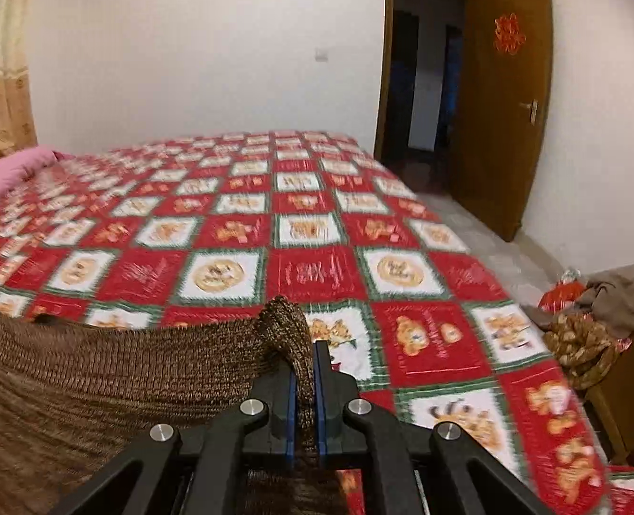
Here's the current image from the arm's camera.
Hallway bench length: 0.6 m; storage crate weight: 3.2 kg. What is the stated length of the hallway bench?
0.6 m.
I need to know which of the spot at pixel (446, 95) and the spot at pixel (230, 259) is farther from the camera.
spot at pixel (446, 95)
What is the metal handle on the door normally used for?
It is normally used for opening and closing the door.
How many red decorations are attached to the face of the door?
There is one red decoration attached to the door.
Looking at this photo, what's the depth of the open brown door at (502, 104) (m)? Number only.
1.56
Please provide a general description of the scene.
The photo shows a room with pale walls and a large bed-like surface covered by a red, white and green checked fabric printed with cartoon animals. A brown knitted item is held by a dark gripper in the foreground. An open brown door leads to a dim area beyond, and assorted fabric items are piled at the right.
